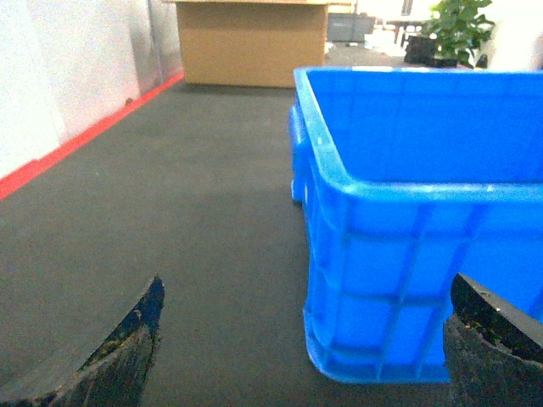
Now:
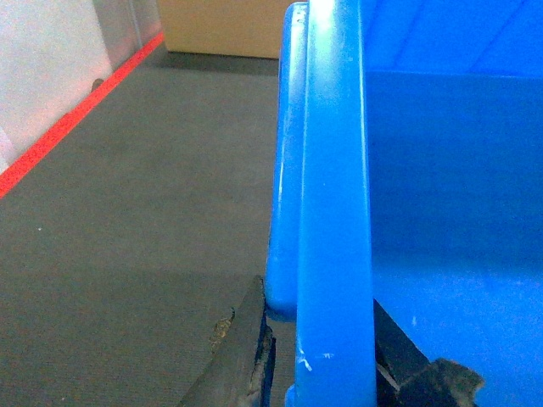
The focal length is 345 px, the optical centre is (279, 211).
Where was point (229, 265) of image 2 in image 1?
[259, 191]
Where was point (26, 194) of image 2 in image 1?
[83, 157]
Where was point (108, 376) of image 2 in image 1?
[172, 243]
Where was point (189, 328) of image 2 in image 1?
[233, 220]
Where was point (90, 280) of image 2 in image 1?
[147, 198]
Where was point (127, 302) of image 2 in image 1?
[180, 208]
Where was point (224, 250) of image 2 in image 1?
[254, 183]
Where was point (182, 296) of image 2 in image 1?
[224, 205]
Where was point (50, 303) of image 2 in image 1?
[117, 209]
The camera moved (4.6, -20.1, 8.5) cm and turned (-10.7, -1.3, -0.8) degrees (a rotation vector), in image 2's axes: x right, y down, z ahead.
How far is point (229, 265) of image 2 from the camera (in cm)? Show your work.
Match in image 1: (259, 191)
Lens distortion: small
Without the rotation = (259, 191) rotated by (10.7, 1.3, 0.8) degrees = (267, 125)
Parallax in y = 125 − 265 = -140 px
Pixels from centre = 125 − 211 = -86 px
Depth = (focal length × move down − pixels from centre × move ahead) / parallax = (345 × (-20.1) − (-86) × 8.5) / (-140) = (-6934.5 − (-731)) / (-140) = -6203.5 / (-140) = 44.3 cm
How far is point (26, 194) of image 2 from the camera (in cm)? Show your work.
Match in image 1: (83, 157)
Lens distortion: small
Without the rotation = (83, 157) rotated by (10.7, 1.3, 0.8) degrees = (85, 87)
Parallax in y = 87 − 194 = -107 px
Pixels from centre = 87 − 211 = -124 px
Depth = (focal length × move down − pixels from centre × move ahead) / parallax = (345 × (-20.1) − (-124) × 8.5) / (-107) = (-6934.5 − (-1054)) / (-107) = -5880.5 / (-107) = 55.0 cm
